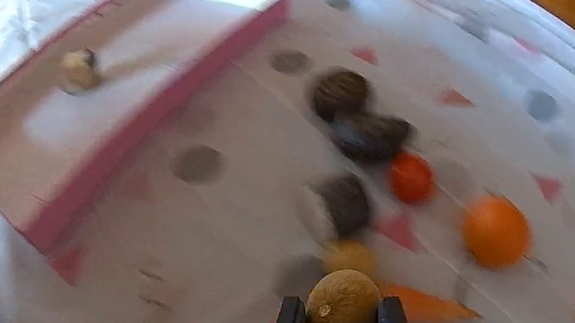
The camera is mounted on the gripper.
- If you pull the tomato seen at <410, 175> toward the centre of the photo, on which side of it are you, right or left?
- Left
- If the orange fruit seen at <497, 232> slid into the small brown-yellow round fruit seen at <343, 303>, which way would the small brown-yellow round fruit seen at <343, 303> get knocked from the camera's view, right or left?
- Left
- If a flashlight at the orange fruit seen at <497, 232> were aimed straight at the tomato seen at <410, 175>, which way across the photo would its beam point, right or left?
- Left
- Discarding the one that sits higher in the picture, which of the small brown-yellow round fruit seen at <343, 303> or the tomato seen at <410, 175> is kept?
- The small brown-yellow round fruit
